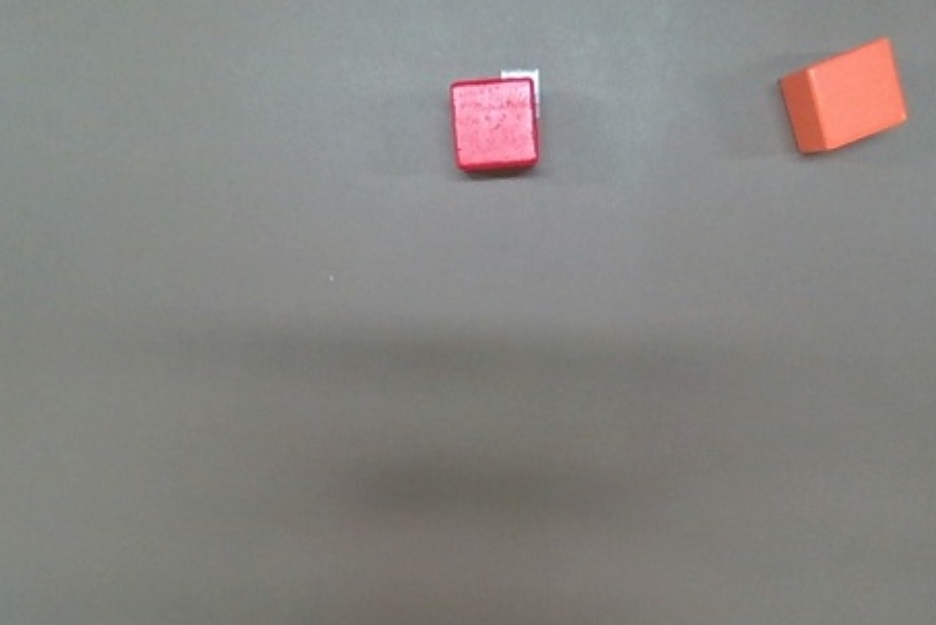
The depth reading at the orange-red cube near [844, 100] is nineteen inches.
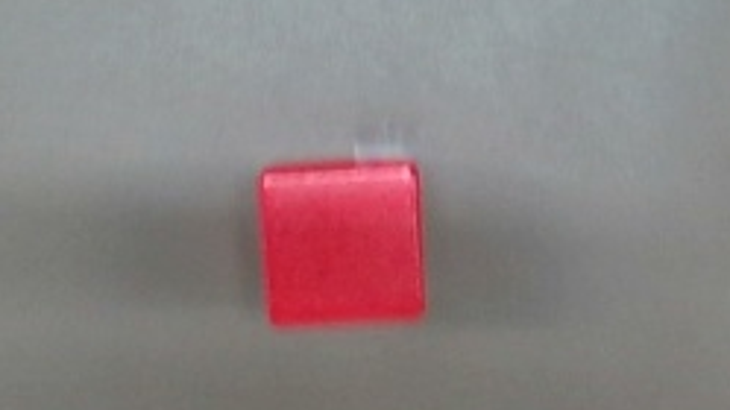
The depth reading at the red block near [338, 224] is fourteen inches.
